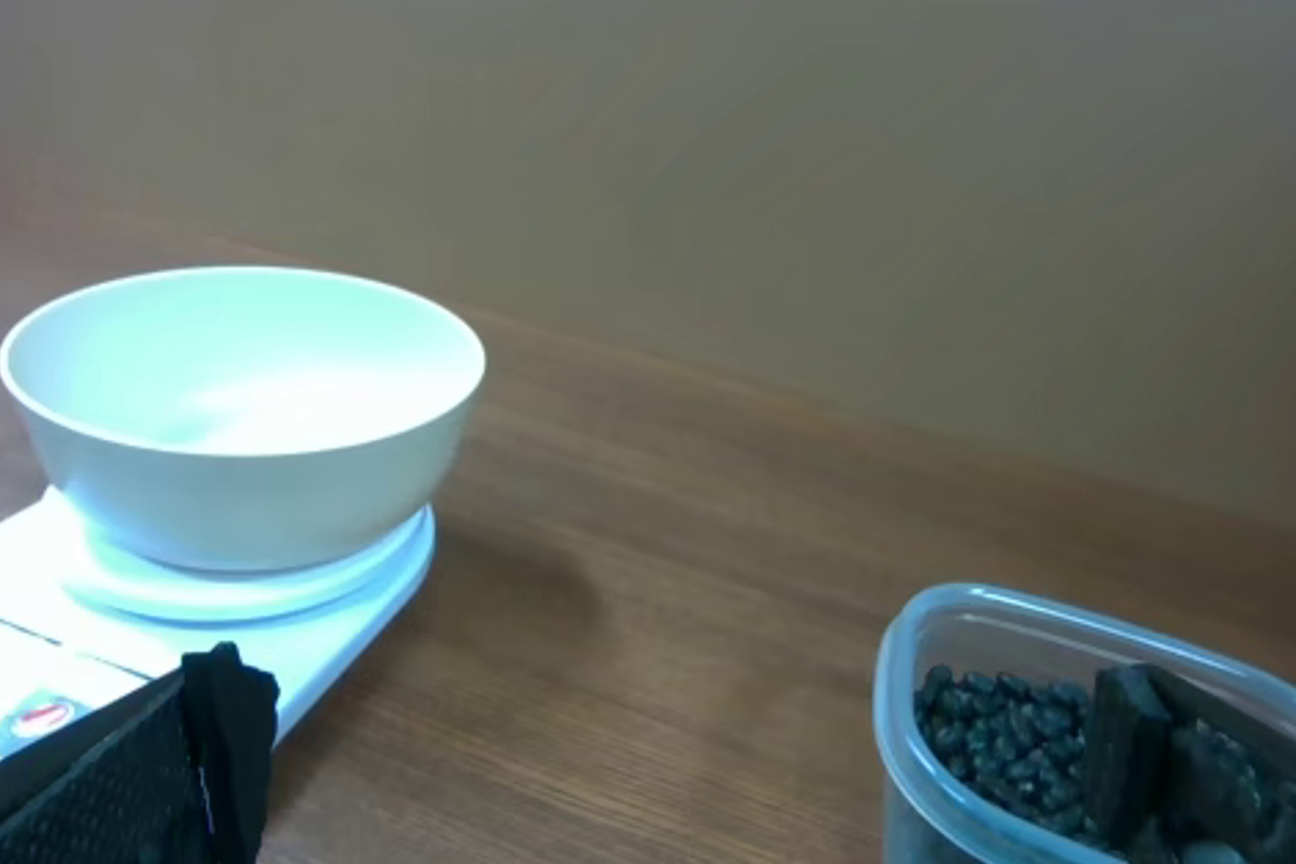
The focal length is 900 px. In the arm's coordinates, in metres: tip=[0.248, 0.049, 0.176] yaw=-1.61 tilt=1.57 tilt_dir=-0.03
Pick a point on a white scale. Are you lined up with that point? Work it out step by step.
White scale: pixel (34, 623)
Going straight down, the gripper lands: below the picture
Gap right in the picture ≈ -0.197 m
Gap up in the picture ≈ 0.166 m
Picture right, in the arm's axes = (cos(yaw), sin(yaw)) = (cos(-1.61), sin(-1.61)) = (-0.039, -0.999)
Picture up, in the arm's axes = (-sin(yaw), cos(yaw)) = (0.999, -0.039)
Move = gap right · picture right + gap up · picture up = -0.197 · (-0.039, -0.999) + 0.166 · (0.999, -0.039) = (0.174, 0.190) m
Goal = tip + move = (0.248, 0.049) + (0.174, 0.190) = (0.422, 0.239) m
Length of the move = √(0.174² + 0.190²) = 0.258 m
Lined up (within 0.02 m)? 0.258 ≥ 0.02, so no
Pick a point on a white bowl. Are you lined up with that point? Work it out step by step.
White bowl: pixel (240, 394)
Going straight down, the gripper lands: below the picture
Gap right in the picture ≈ -0.182 m
Gap up in the picture ≈ 0.290 m
Picture right, in the arm's axes = (cos(yaw), sin(yaw)) = (cos(-1.61), sin(-1.61)) = (-0.039, -0.999)
Picture up, in the arm's axes = (-sin(yaw), cos(yaw)) = (0.999, -0.039)
Move = gap right · picture right + gap up · picture up = -0.182 · (-0.039, -0.999) + 0.290 · (0.999, -0.039) = (0.297, 0.171) m
Goal = tip + move = (0.248, 0.049) + (0.297, 0.171) = (0.545, 0.220) m
Length of the move = √(0.297² + 0.171²) = 0.343 m
Lined up (within 0.02 m)? 0.343 ≥ 0.02, so no
